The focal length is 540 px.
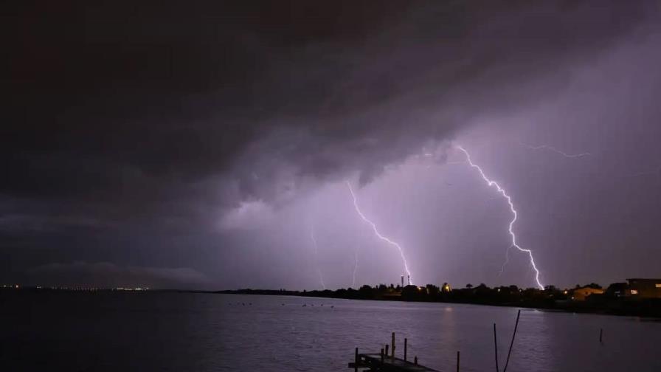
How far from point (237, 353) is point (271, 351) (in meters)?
3.46

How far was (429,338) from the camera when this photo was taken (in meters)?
73.2

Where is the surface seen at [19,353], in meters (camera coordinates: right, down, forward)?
(-29.39, 15.86, 51.03)

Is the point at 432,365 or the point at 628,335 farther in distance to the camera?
the point at 628,335

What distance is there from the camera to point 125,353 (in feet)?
174

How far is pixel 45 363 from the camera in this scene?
46312 mm

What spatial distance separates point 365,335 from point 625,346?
32257mm

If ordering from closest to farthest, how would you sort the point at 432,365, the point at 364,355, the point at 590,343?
the point at 364,355, the point at 432,365, the point at 590,343

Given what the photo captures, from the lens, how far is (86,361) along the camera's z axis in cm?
4753

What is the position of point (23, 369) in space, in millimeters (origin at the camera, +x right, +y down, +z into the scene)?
(-24502, 14654, 43156)

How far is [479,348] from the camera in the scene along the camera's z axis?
60.5m

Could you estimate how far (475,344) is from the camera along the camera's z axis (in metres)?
65.1

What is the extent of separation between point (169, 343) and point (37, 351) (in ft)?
45.1

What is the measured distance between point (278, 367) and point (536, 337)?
44.8 m

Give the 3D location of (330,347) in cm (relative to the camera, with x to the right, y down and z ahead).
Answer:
(4, 1771, 5931)

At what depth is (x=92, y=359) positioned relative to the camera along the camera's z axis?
48.3 meters

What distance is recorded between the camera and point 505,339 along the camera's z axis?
7394cm

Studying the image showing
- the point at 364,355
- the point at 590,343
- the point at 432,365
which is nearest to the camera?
the point at 364,355

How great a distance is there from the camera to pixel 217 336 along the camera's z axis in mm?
71250

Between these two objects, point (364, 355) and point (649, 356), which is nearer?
point (364, 355)

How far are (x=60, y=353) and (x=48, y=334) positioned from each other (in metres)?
19.7

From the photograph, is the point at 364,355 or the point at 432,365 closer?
the point at 364,355

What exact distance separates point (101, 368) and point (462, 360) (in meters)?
31.8
